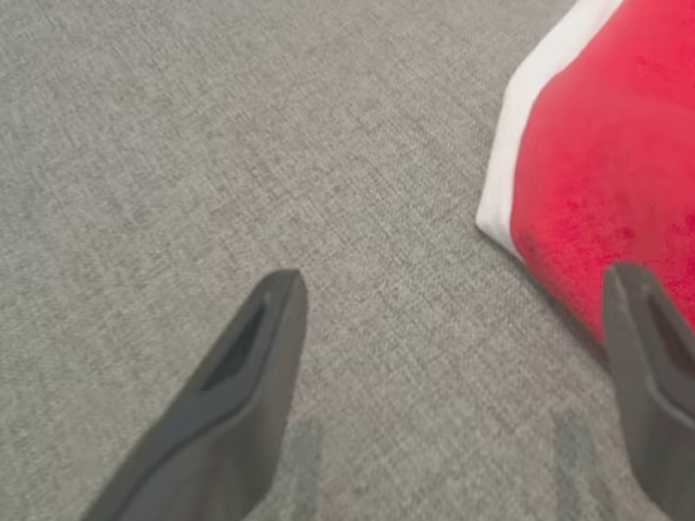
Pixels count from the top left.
Input: how far away is the surface at [143, 367] from the camera in this shot
Output: 15.1 cm
Input: Assess if the surface at [119, 509] is at a larger distance from the camera than the surface at [207, 280]. Write 1 for yes and 0 for no.
Output: 0
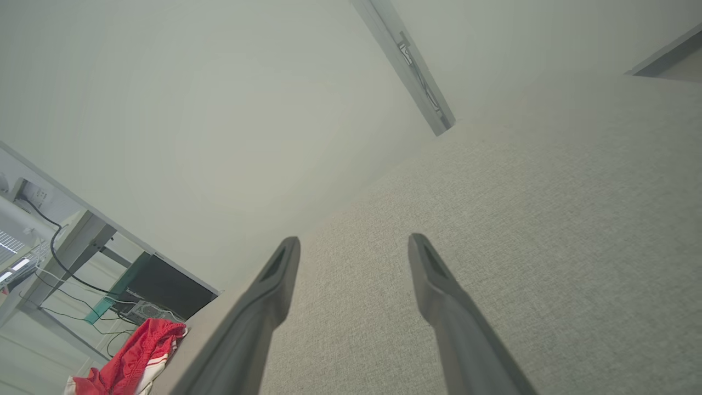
Input: how far away is the surface at [422, 81] from the camera in this shot
Output: 68.1 cm
Input: Assess if the surface at [549, 26] is at a larger distance from the camera than the surface at [48, 249]. Write 1 for yes and 0 for no.
Output: 0
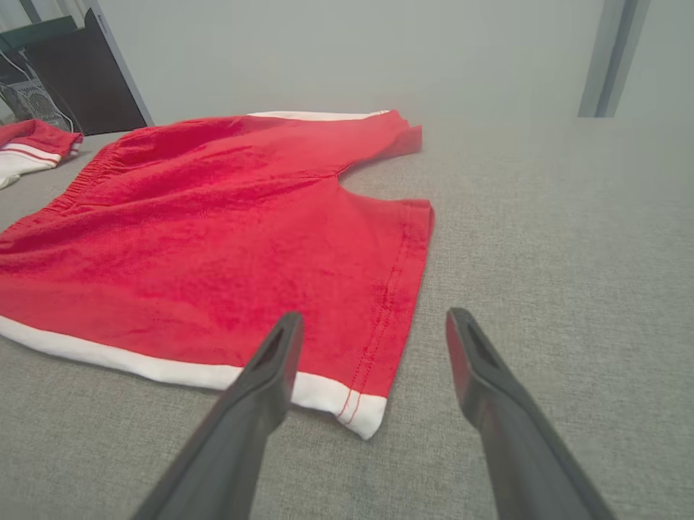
Input: how far away is the surface at [0, 479] from the camera in this shot
Output: 17.4 cm
Input: Assess if the surface at [152, 347] is at a larger distance from the camera than the surface at [386, 165]. Write 1 for yes and 0 for no.
Output: 0
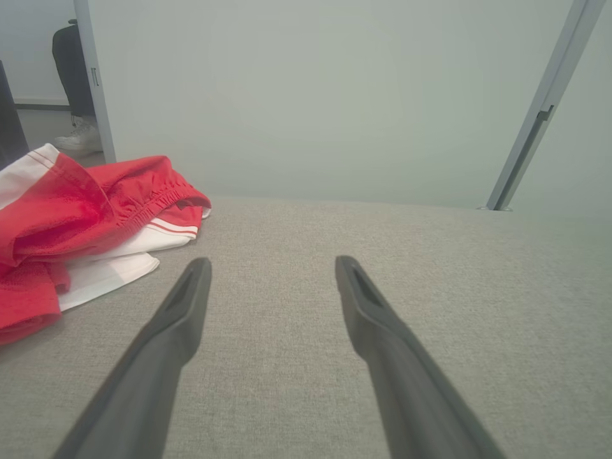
Input: how far away is the surface at [546, 248] from the camera in this shot
Output: 42.6 cm
Input: Assess if the surface at [350, 276] is at a larger distance from the camera than the surface at [134, 303]. Write 1 for yes and 0 for no.
Output: 0
